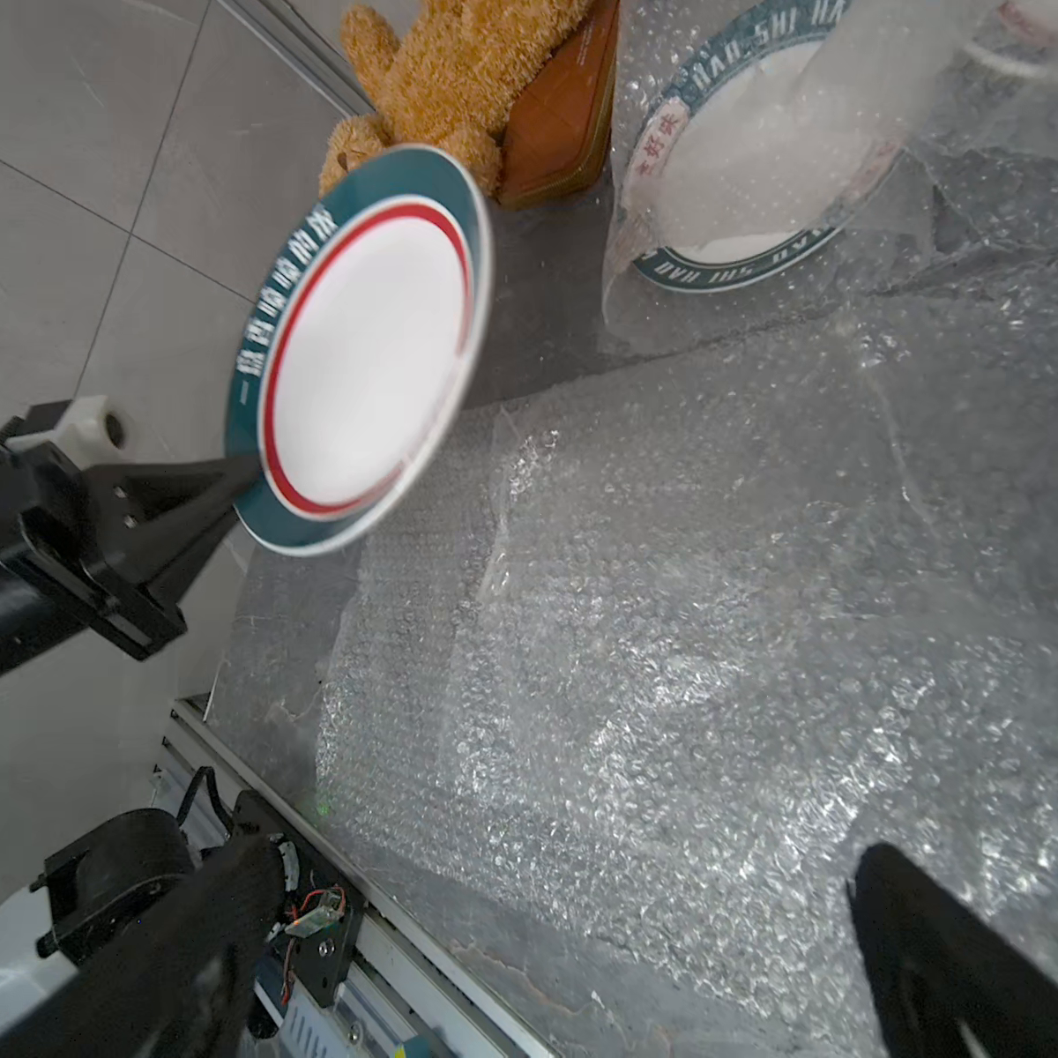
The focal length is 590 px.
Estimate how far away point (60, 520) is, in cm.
26.1
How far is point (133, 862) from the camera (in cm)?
37.2
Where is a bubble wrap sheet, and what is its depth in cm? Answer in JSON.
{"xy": [968, 575], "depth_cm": 24.4}
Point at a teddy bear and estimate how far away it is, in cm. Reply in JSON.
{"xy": [445, 82], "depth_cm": 47.0}
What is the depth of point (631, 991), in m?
0.287
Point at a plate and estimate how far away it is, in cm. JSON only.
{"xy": [363, 336], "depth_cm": 31.2}
